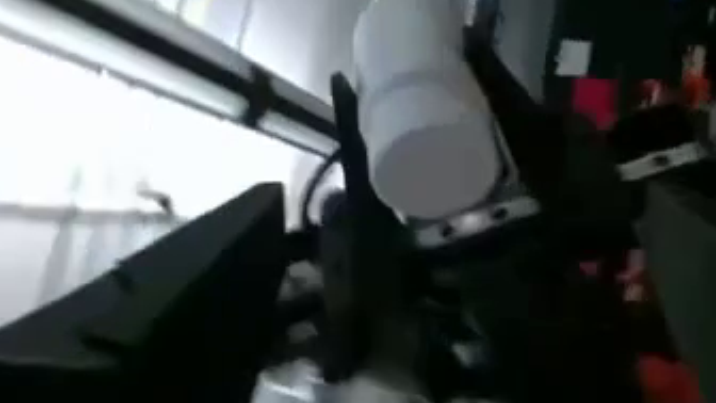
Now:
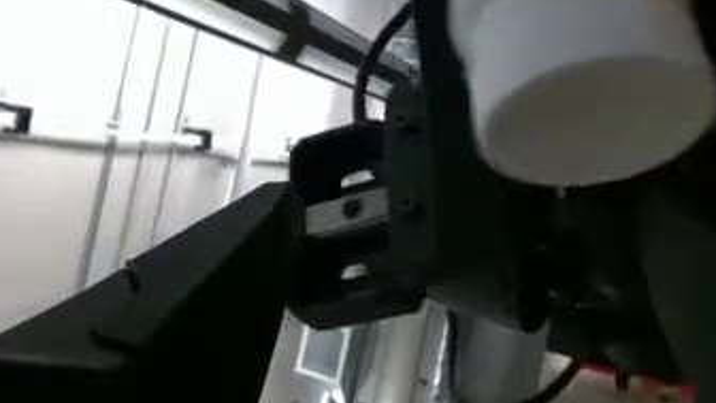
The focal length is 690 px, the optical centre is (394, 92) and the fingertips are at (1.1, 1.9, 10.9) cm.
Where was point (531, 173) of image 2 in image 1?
[402, 203]
